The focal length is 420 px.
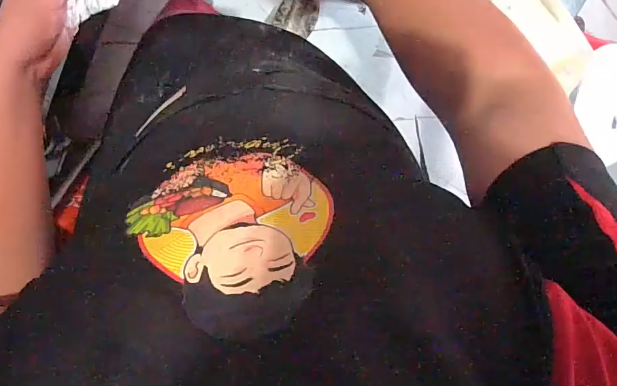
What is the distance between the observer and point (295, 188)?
25.6 cm

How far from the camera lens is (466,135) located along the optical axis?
12.48 inches

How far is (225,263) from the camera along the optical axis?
0.21 meters

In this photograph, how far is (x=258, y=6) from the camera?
1.25 m

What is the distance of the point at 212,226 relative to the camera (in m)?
0.23
